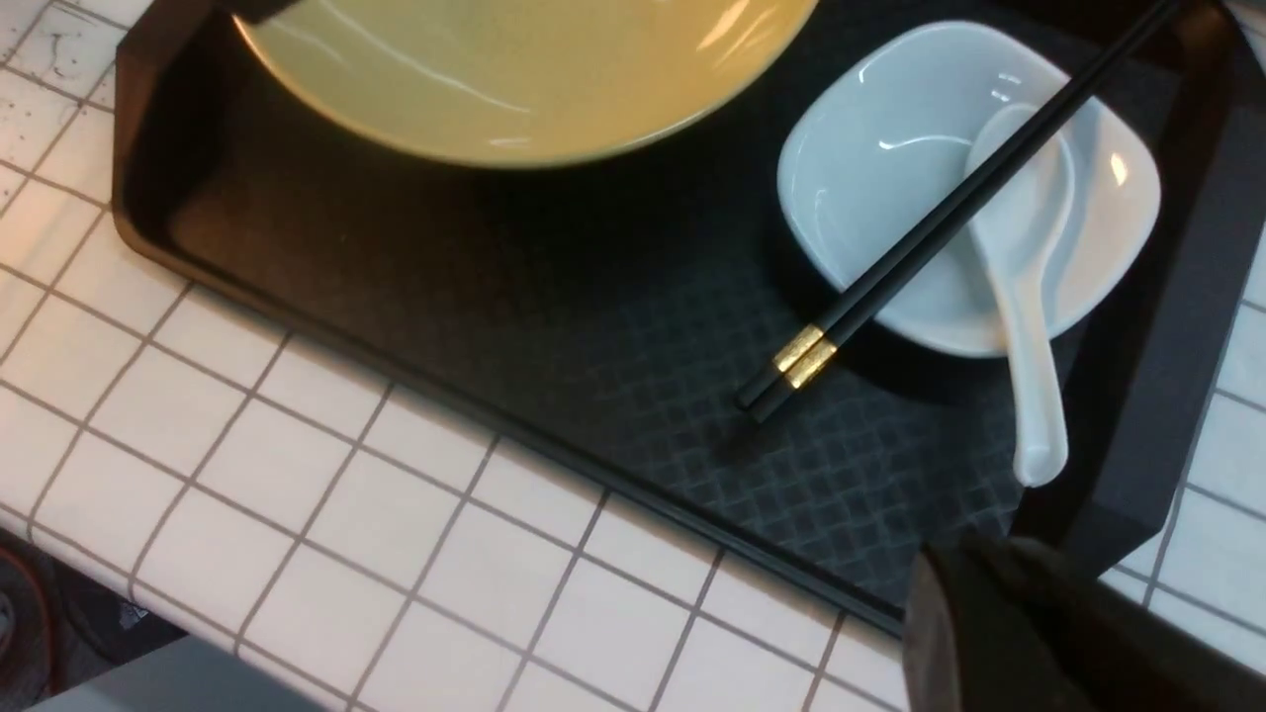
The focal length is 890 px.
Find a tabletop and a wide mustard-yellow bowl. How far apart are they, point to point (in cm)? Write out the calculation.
Tabletop: pixel (297, 474), depth ≈ 34.7 cm
Wide mustard-yellow bowl: pixel (534, 79), depth ≈ 36.7 cm
Offset across the image ≈ 18.2 cm
Depth offset = 36.7 - 34.7 = 2.0 cm
Total distance = √(offset across the image² + depth offset²) = √(18.2² + 2.0²) = 18.3 cm
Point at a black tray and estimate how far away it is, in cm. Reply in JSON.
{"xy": [495, 297], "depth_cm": 36.5}
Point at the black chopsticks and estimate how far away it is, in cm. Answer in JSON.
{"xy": [940, 226], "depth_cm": 33.1}
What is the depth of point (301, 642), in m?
0.327
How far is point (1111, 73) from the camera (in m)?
0.350
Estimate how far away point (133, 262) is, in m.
0.377
